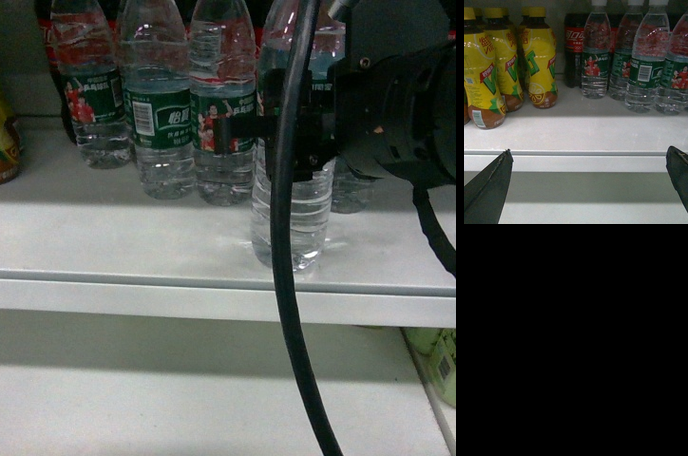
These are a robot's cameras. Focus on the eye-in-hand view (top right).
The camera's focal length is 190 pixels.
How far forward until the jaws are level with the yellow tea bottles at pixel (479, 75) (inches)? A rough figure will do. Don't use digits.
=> Nine inches.
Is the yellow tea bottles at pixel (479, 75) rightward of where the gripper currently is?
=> No.
